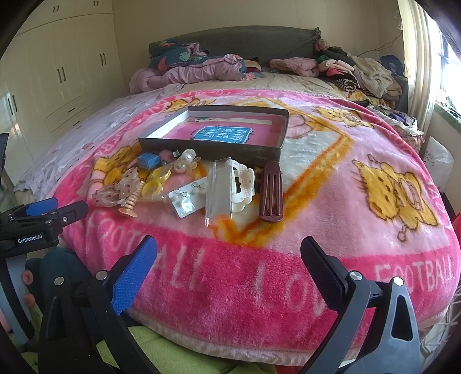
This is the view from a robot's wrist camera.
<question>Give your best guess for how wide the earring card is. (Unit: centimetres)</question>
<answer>5.1</answer>
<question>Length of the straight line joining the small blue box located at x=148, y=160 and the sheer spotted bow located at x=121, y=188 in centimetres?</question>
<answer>9.1</answer>
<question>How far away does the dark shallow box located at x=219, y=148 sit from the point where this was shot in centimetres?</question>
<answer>29.3</answer>
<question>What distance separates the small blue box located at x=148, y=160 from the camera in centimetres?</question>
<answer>30.5</answer>
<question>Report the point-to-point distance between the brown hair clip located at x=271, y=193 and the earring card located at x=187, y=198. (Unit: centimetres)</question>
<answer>11.7</answer>
